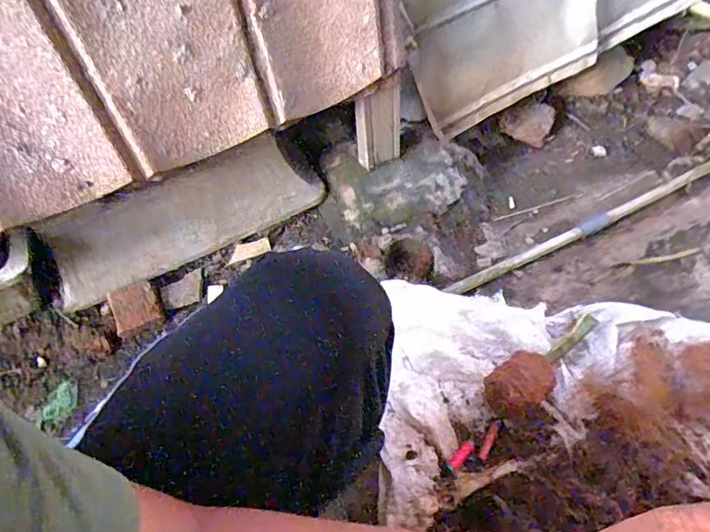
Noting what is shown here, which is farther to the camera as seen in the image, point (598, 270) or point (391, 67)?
point (598, 270)

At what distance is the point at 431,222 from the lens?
90.2 cm

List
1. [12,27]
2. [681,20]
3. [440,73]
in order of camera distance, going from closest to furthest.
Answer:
[12,27], [440,73], [681,20]

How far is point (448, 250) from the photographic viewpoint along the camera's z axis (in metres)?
0.89

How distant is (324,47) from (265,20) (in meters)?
0.10

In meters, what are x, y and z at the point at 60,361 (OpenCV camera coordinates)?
(-0.489, 0.158, 0.825)

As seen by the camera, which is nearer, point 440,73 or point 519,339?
point 519,339

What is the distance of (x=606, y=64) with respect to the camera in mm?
1110

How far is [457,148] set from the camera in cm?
97.8

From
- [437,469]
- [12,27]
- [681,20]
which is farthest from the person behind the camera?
[681,20]

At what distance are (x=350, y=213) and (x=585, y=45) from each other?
0.56m

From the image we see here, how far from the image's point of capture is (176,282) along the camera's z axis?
2.896 feet

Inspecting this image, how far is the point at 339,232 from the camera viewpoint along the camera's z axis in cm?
91.6

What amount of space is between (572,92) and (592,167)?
20.8 centimetres

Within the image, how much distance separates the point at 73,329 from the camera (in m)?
0.83

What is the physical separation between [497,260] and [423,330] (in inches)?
8.38

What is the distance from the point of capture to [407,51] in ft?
2.65

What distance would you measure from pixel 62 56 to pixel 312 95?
0.31 metres

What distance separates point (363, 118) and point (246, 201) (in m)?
0.25

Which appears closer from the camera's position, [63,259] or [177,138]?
[177,138]

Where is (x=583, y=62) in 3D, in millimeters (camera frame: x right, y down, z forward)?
(455, -406, 986)

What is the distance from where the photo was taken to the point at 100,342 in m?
0.84

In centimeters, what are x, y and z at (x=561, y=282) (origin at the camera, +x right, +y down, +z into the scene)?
(37.0, 3.0, 88.8)
